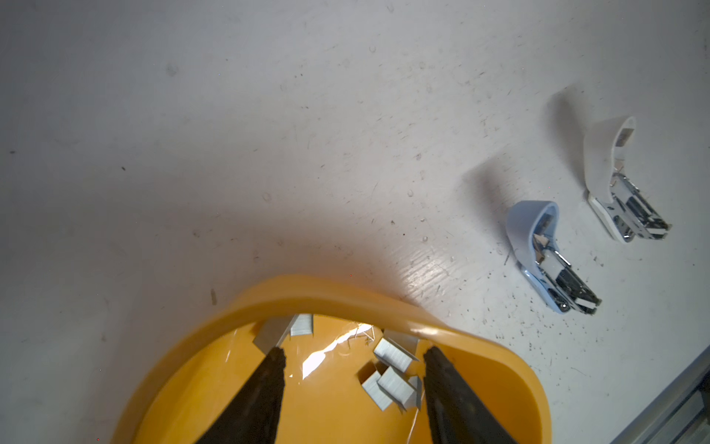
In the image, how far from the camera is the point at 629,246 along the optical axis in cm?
20.6

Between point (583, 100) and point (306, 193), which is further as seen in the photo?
point (583, 100)

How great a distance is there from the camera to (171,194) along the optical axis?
122 mm

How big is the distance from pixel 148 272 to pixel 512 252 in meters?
0.220

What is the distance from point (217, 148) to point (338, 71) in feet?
0.243

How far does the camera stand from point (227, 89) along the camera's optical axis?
124 mm

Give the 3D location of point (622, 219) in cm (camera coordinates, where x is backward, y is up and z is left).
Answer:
(-18.4, -0.3, -19.9)

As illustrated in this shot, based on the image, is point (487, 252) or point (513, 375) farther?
point (487, 252)

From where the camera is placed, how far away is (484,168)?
16.3cm

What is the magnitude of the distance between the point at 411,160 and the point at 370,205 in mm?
36

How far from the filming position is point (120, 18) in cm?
11.2

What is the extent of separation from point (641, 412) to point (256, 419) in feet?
1.167

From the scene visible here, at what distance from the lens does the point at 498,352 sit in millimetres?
98

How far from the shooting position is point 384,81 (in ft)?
0.466

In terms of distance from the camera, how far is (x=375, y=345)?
0.503ft

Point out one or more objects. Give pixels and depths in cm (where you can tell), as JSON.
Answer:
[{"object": "staples", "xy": [396, 387], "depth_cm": 15.2}, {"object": "yellow tray", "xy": [346, 297]}]

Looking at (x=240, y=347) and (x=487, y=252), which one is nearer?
(x=240, y=347)

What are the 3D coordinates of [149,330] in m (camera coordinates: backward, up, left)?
(-0.125, -0.053, 0.102)
